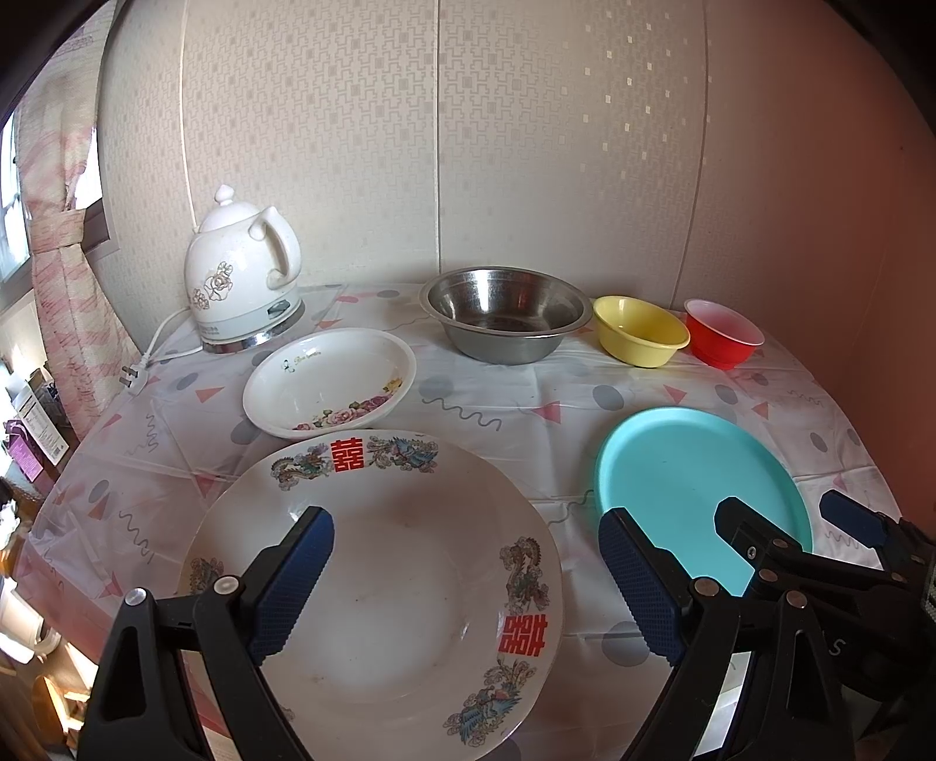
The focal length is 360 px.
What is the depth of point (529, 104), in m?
0.328
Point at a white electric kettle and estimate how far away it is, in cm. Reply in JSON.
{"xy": [243, 273], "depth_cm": 31.6}
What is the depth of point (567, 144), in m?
0.365
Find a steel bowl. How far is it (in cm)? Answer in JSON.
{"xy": [506, 314], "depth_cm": 40.3}
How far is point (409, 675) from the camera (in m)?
0.134
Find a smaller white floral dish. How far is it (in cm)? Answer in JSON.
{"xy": [331, 381], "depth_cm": 31.3}
